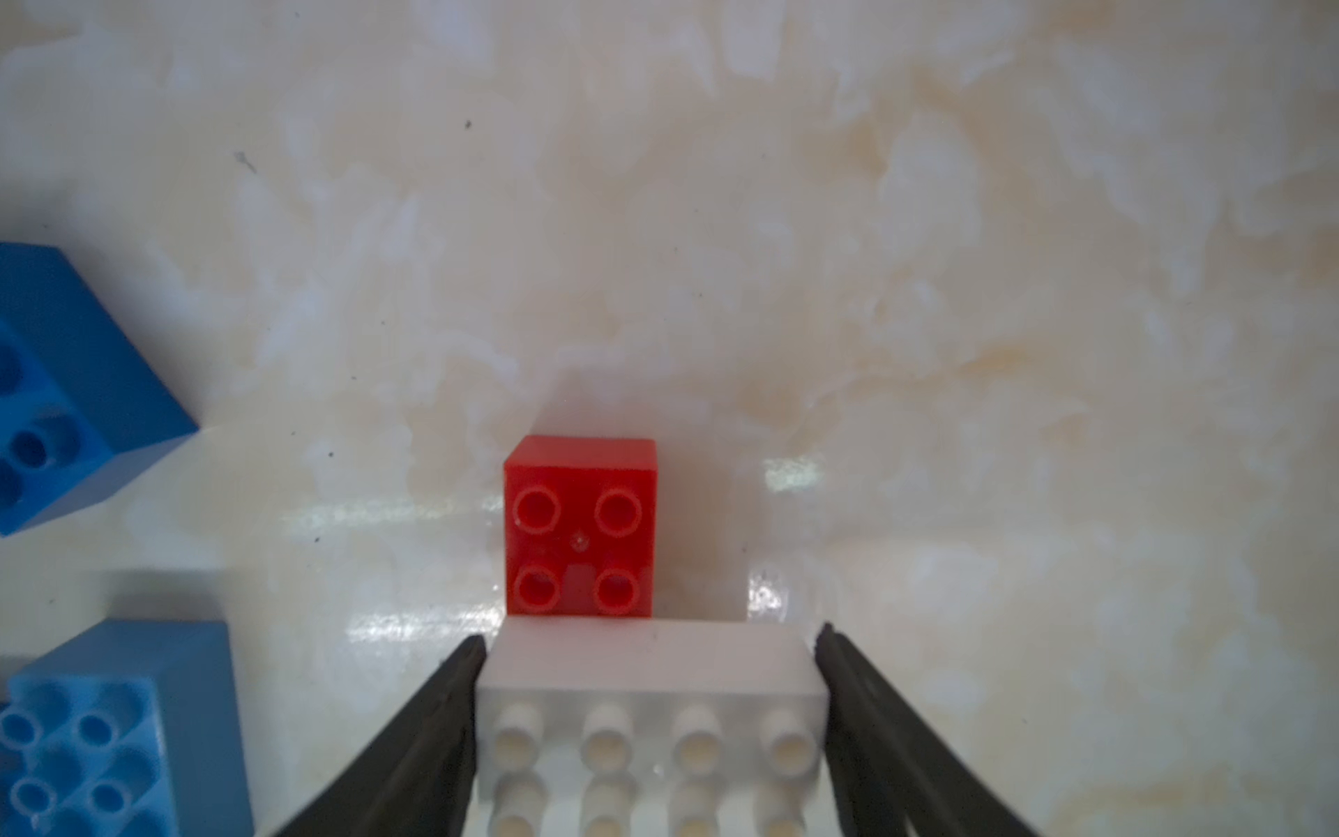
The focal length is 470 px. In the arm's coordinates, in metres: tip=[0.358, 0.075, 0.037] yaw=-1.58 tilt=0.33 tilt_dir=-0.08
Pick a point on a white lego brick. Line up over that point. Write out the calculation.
White lego brick: pixel (648, 727)
Where the gripper would land: (658, 672)
Error right in the picture ~ -0.002 m
Error up in the picture ~ 0.003 m
Picture right, in the arm's axes = (cos(yaw), sin(yaw)) = (cos(-1.58), sin(-1.58)) = (-0.009, -1.000)
Picture up, in the arm's axes = (-sin(yaw), cos(yaw)) = (1.000, -0.009)
Move = error right * picture right + error up * picture up = -0.002 * (-0.009, -1.000) + 0.003 * (1.000, -0.009) = (0.003, 0.002) m
Goal = tip + move = (0.358, 0.075) + (0.003, 0.002) = (0.361, 0.077) m
Distance to move = sqrt(0.003**2 + 0.002**2) = 0.004 m
Lined up before moving (within 0.02 m)? 0.004 < 0.02, so yes
